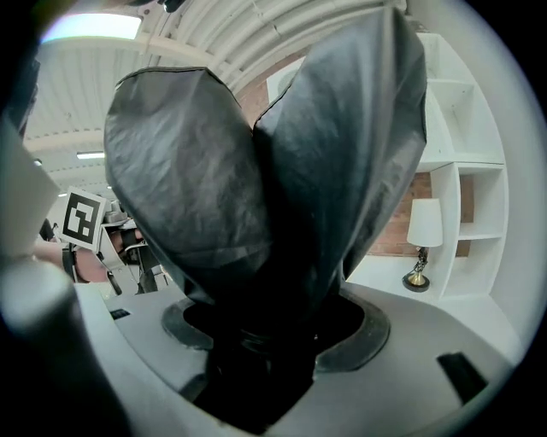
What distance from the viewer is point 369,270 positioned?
0.574 metres

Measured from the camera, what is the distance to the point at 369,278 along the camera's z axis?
1.686 feet

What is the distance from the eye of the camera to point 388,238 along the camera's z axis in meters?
0.572

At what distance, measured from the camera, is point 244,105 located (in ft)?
3.588
